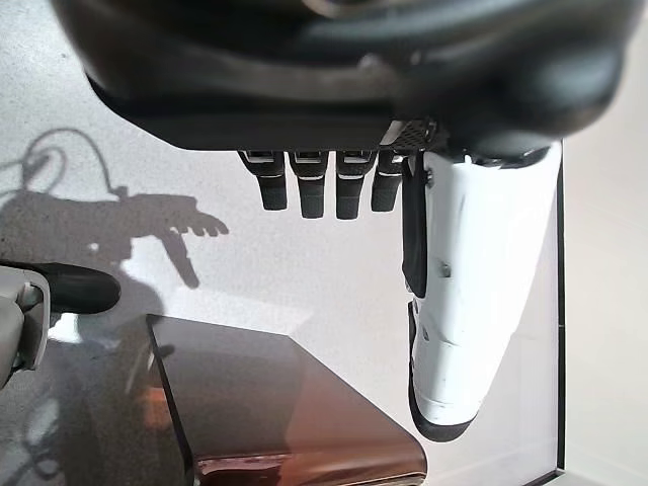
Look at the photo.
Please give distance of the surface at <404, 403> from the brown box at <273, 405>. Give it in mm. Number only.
651
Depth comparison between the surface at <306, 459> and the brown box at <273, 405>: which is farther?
brown box at <273, 405>
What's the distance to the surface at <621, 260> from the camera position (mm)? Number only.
1293
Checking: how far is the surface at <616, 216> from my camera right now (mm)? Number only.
1315
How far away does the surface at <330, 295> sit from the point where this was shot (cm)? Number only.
76.7
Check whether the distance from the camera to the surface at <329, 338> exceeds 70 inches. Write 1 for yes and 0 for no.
0
